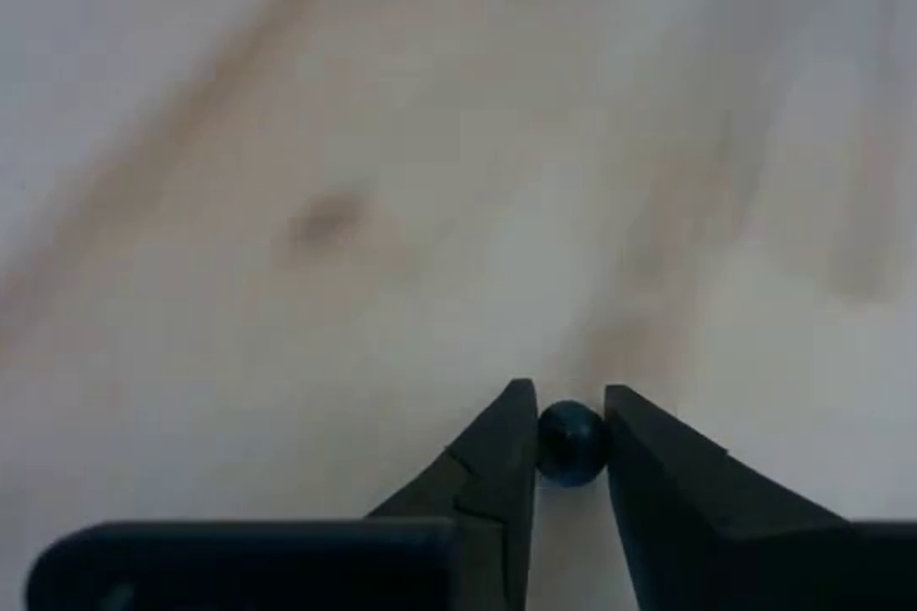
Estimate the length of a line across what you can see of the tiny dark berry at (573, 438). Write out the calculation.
True size ≈ 1.5 cm
Endpoints: (571, 487), (575, 401)
Size in the image = √((575 − 571)² + (487 − 401)²) = 86 px
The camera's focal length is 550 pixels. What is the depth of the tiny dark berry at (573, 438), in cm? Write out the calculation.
Depth = focal length × true size / size in the image = 550 × 1.5 / 86 = 9.6 cm
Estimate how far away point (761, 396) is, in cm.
12.3
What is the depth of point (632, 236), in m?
0.132
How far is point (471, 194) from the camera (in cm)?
12.9
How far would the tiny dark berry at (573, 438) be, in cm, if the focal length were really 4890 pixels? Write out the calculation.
Depth = focal length × true size / size in the image = 4890 × 1.5 / 86 = 85.3 cm
